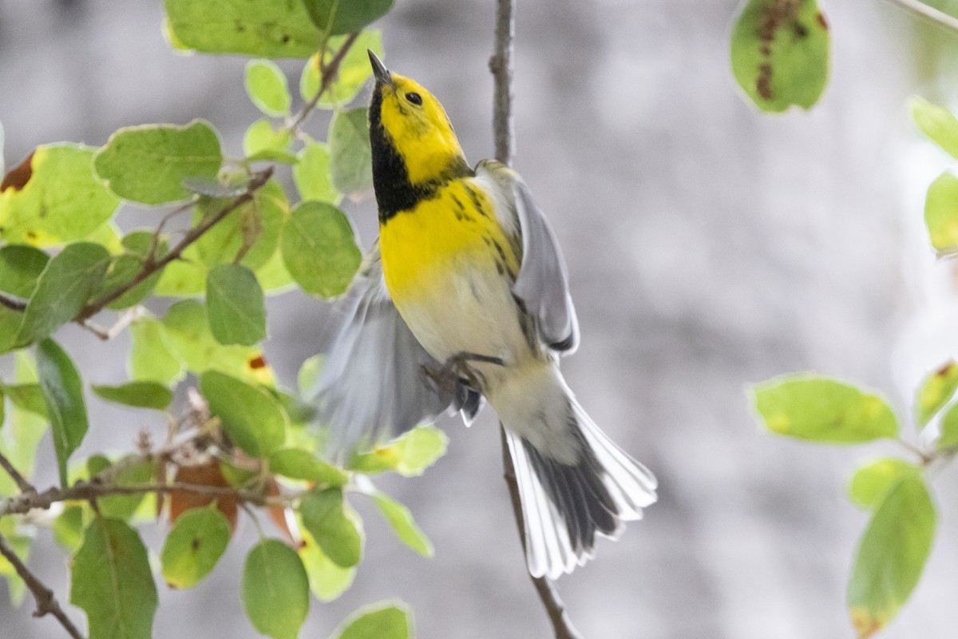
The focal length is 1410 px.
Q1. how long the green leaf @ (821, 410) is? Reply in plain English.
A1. The physical length of the green leaf @ (821, 410) comes to roughly 3.0 centimetres.

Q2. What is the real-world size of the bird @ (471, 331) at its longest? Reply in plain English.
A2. The true length of the bird @ (471, 331), not its pixel size, is 13.1 centimetres.

